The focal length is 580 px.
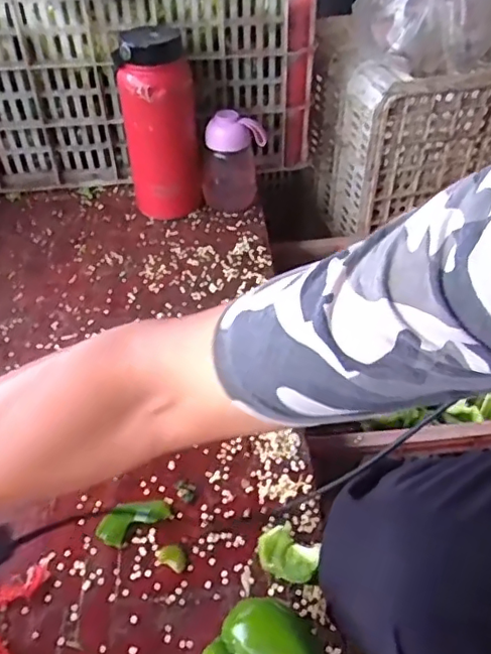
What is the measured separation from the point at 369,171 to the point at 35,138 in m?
0.46

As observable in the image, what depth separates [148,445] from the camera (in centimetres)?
33.9

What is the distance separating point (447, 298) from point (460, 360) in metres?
0.03

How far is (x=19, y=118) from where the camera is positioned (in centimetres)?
74.7

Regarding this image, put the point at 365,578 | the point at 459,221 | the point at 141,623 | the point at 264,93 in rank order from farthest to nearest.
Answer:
the point at 264,93 → the point at 141,623 → the point at 365,578 → the point at 459,221

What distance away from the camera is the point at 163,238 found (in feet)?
2.42

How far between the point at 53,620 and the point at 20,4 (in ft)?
2.09

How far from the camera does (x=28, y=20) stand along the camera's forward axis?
26.29 inches

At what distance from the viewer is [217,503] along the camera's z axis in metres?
0.48

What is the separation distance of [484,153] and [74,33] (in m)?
0.58

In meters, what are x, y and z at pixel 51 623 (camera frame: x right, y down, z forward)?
(-0.135, 0.207, 0.418)

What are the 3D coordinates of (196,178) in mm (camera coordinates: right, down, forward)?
(-64, -192, 737)

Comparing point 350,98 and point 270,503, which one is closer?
point 270,503

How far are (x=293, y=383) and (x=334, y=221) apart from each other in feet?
2.40

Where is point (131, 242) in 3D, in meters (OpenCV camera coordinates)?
(-0.145, -0.109, 0.732)

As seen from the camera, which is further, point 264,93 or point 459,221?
point 264,93

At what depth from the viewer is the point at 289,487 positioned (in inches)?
19.35

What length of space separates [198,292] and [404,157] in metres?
0.37

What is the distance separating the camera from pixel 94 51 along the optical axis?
703 millimetres

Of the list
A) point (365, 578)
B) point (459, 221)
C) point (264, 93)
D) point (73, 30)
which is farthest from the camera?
point (264, 93)

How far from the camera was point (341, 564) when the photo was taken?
390mm

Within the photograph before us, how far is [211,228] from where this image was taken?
2.487ft
